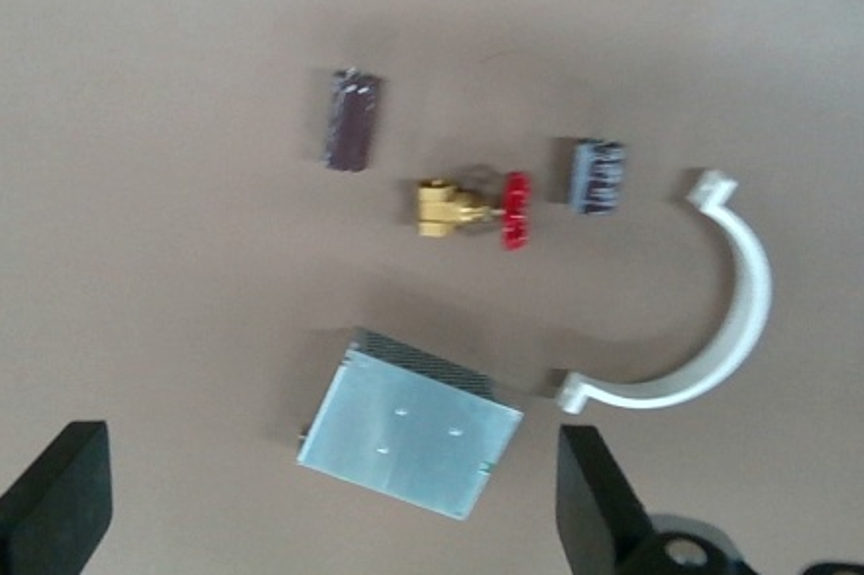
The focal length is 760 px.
Query: Project the fingertip-to-capacitor at <354, 120> vector onto the approach axis: how long is it?
Result: approximately 13.0 in
